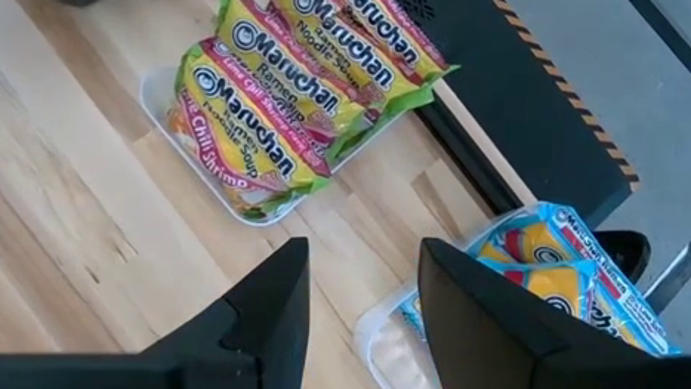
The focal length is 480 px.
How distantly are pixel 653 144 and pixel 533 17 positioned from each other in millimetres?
530

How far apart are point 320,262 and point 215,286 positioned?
9.0cm

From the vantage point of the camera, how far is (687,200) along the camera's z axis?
57.75 inches

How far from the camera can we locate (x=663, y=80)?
1.53 meters

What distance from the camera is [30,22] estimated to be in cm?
38.4

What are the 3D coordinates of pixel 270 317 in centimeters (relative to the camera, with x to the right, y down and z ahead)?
(-1.1, 1.7, 6.8)

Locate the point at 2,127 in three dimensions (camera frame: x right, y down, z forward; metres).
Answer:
(-0.278, -0.054, 0.368)

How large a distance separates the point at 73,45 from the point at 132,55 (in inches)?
1.94

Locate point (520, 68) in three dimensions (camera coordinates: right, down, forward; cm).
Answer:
(50.7, -36.7, 140.2)

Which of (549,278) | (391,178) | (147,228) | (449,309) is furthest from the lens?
(391,178)

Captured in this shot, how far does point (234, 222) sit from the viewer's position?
0.40m

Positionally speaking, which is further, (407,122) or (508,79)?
(508,79)

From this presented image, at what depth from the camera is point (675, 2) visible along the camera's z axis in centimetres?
158.7

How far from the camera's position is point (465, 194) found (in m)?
0.46

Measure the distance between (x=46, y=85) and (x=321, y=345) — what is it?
1.042 feet

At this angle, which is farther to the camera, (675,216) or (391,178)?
(675,216)

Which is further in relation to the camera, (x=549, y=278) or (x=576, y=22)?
(x=576, y=22)

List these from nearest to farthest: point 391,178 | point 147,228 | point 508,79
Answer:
point 147,228, point 391,178, point 508,79

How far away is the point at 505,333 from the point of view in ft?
0.22

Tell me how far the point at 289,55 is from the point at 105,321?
25.0 cm

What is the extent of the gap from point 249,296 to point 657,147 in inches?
67.25

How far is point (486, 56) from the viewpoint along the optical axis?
4.521 ft

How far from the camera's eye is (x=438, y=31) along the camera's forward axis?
53.51 inches
